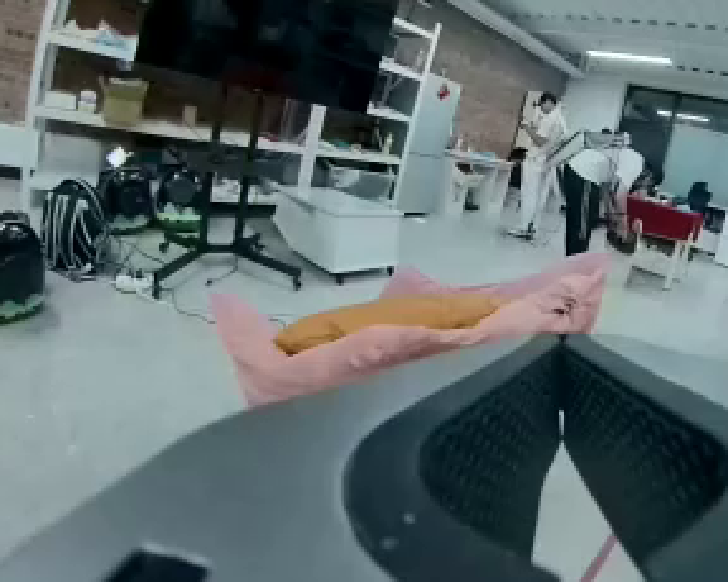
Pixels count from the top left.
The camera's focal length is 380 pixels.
Is the pillow at x=385, y=312 farther from the camera than the point at x=539, y=13?
No
Please determine how far apart the pillow at x=385, y=312 and the point at x=365, y=208 are. Answer in m. Leave out the unit.
1.90
Tell me the distance between the camera and the point at x=365, y=208. Answer in m. Leave out the unit.
2.49
Let me check the distance from the point at x=342, y=211 to the point at x=408, y=127. Answer in m. Leave out the unit.
1.60
Would the point at x=342, y=211 be farther from the viewpoint than the point at x=698, y=74?
No
How far away from the viewer does the point at x=408, y=127 sit, in m? Leave out the unit.
3.48
how far the point at x=532, y=170 from the point at x=539, y=13
Answer in m. Leave out the unit.
2.37
